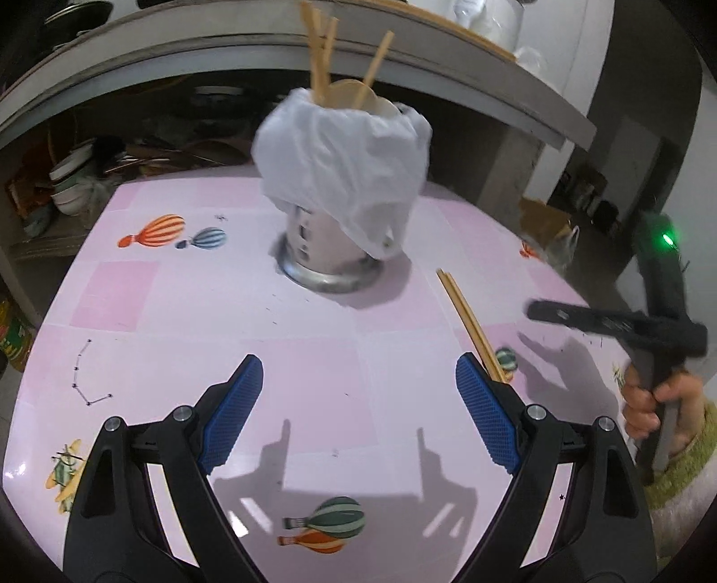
depth check: the spot at pixel column 175, row 126 vs the spot at pixel column 553, row 227, which is farther
Options: the spot at pixel column 553, row 227 | the spot at pixel column 175, row 126
-> the spot at pixel column 553, row 227
How far apart, point to point, are the spot at pixel column 553, row 227 and the spot at pixel column 175, row 126?
Options: 237.5 centimetres | 405.4 centimetres | 81.5 centimetres | 139.2 centimetres
-> 139.2 centimetres
Determine the additional camera distance of the spot at pixel column 452, row 391 over the spot at pixel column 158, row 408.
Options: 3.7 centimetres | 6.9 centimetres | 1.9 centimetres | 1.0 centimetres
-> 6.9 centimetres
How far does the spot at pixel column 452, row 391 sit from the spot at pixel column 581, row 176?
Options: 801.8 centimetres | 470.9 centimetres
-> 470.9 centimetres
